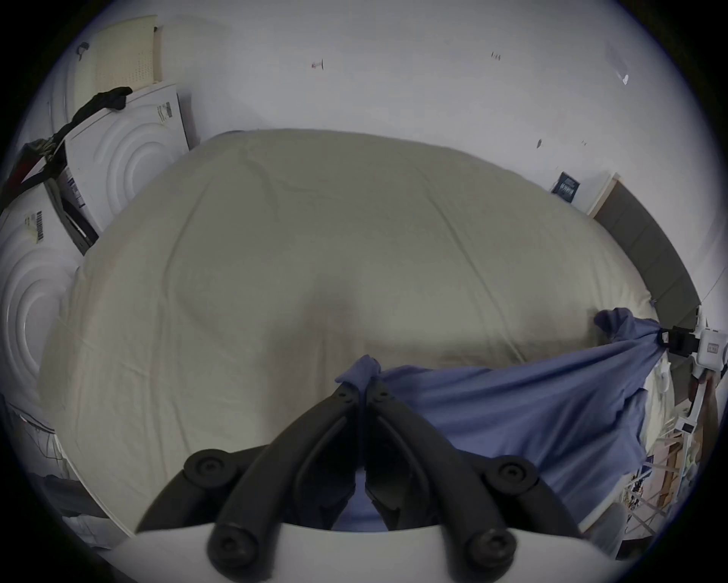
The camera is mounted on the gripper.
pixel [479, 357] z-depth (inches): 8.0
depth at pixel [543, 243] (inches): 13.9
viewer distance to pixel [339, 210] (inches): 12.1
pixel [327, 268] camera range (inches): 9.6
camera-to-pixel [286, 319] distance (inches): 8.1
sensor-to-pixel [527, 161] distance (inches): 26.6
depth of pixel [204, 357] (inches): 6.7
